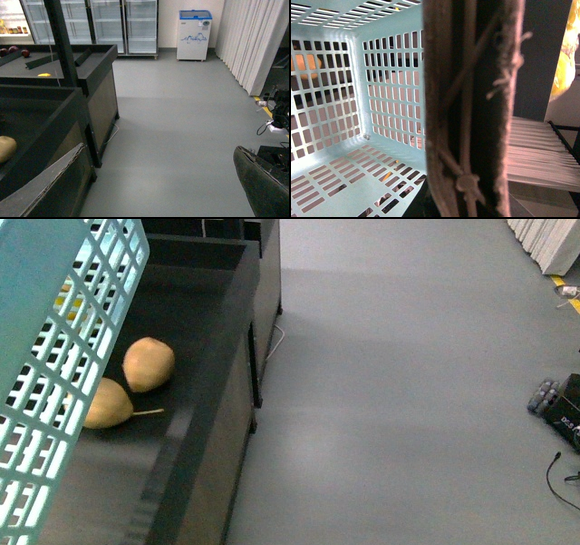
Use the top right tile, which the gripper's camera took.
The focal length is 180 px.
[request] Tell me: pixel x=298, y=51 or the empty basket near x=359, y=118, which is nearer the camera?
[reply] Pixel x=298, y=51.
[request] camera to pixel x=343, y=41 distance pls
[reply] 30.6 cm.
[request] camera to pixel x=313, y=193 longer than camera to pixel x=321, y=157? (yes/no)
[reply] No.
